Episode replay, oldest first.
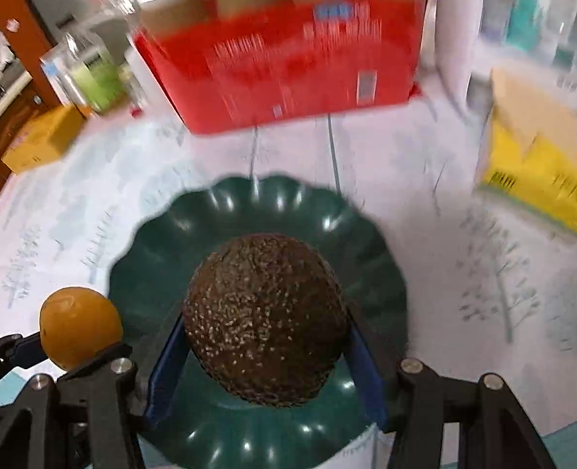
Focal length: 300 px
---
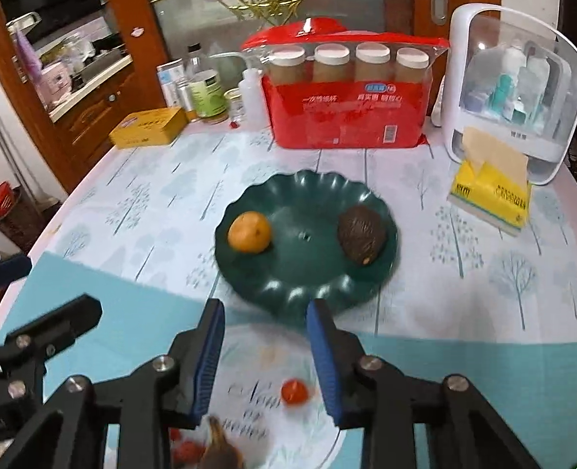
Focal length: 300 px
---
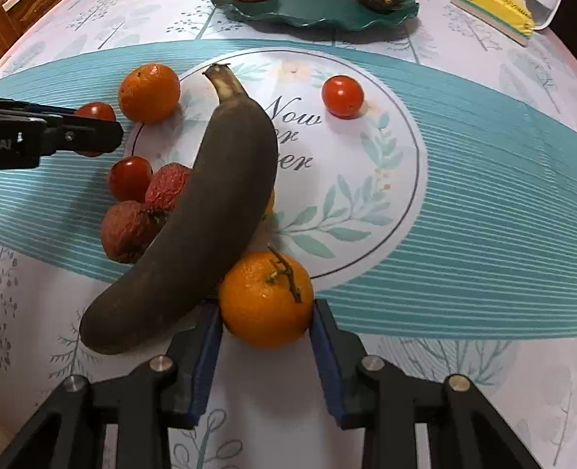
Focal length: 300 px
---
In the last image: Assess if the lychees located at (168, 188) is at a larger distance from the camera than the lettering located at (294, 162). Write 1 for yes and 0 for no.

0

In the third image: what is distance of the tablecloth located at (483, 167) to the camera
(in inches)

Approx. 7.1 in

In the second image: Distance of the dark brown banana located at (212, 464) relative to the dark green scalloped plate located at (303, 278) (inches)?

Approx. 9.4 in

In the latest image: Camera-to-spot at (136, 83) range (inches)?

Approx. 6.2 in

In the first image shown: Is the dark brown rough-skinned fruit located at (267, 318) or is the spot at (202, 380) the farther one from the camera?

The spot at (202, 380)

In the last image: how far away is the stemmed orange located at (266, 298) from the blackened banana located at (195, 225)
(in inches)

Approx. 1.5 in

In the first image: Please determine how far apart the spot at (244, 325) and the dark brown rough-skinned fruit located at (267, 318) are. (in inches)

Approx. 0.3 in

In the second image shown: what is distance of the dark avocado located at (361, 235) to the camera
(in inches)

Approx. 13.5 in

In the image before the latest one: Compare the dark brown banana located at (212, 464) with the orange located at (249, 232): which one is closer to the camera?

The dark brown banana

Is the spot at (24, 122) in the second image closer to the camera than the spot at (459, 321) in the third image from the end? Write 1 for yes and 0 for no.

0

